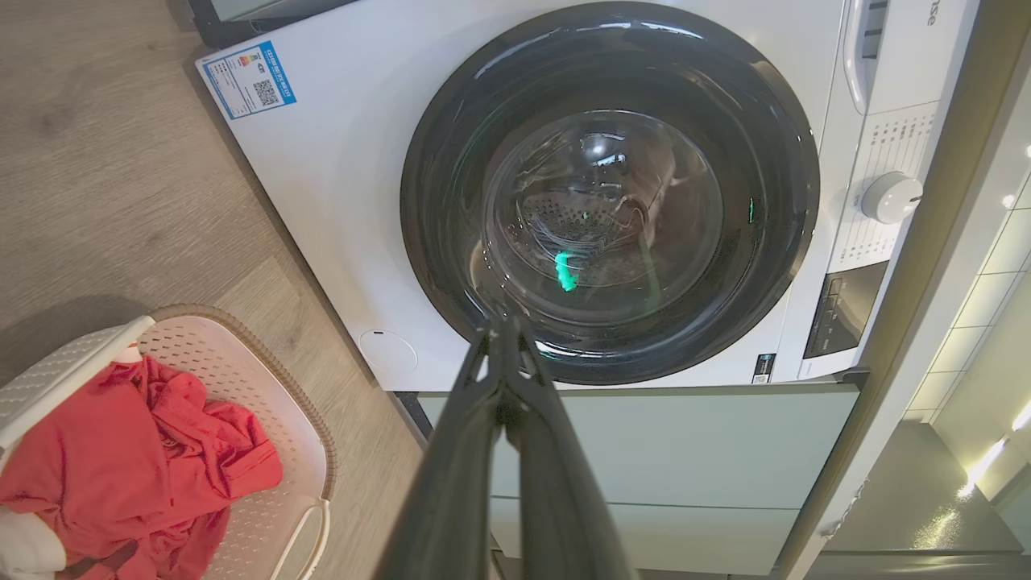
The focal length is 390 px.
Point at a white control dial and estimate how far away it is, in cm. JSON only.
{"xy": [892, 194], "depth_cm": 42.3}
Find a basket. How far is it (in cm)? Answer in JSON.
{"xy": [188, 335], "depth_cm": 36.3}
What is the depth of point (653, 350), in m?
0.564
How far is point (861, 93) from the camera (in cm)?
37.1
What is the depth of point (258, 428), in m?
0.445
